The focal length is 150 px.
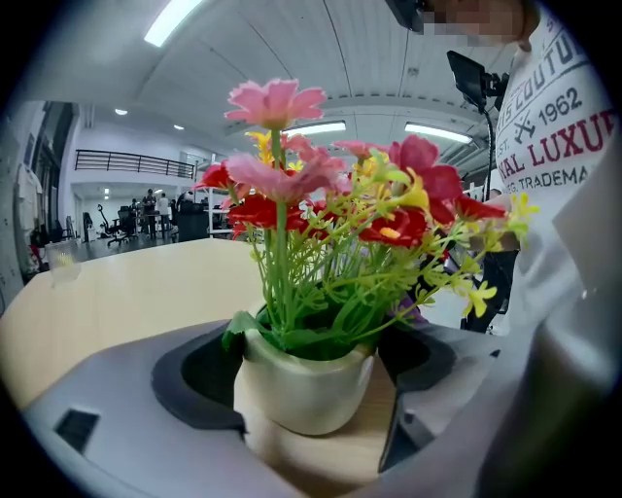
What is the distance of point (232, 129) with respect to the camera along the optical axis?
7.841 ft

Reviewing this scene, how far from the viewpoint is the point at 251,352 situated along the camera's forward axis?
0.290 ft

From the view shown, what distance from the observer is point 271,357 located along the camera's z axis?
0.081m

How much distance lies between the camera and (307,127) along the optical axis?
84.89 inches

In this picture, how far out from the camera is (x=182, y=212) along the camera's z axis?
5.533ft

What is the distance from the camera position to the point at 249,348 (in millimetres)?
90

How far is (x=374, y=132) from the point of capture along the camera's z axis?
2588 mm
